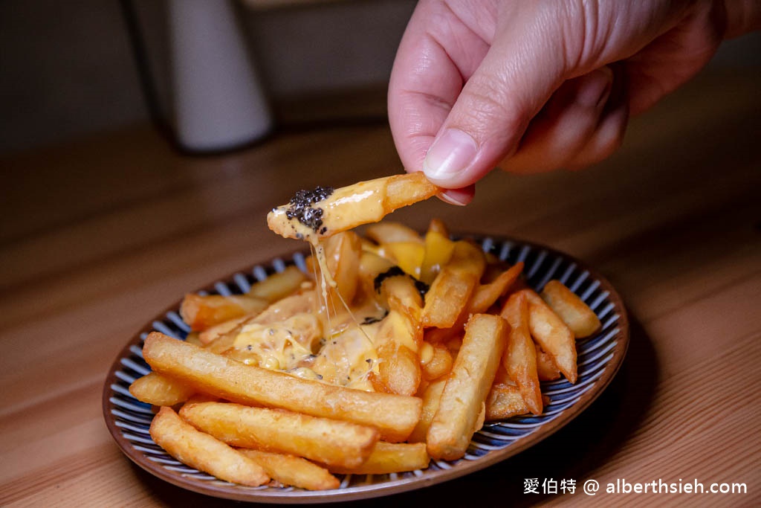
Could you figure out which of the golden crispy fry at (280, 389) and the spot at (687, 203) is farther away?
=> The spot at (687, 203)
In terms of distance from the camera, does the spot at (695, 233) exceed the plate of cheese fries at (366, 355)? Answer yes or no.
=> Yes
How far away does the spot at (229, 413) sit from the point where this was shot? No need to be exact.
=> 42 centimetres
Please determine how far apart the golden crispy fry at (280, 389) and the plate of cheese fries at (366, 355) are. No need to be exact.
=> 4 centimetres
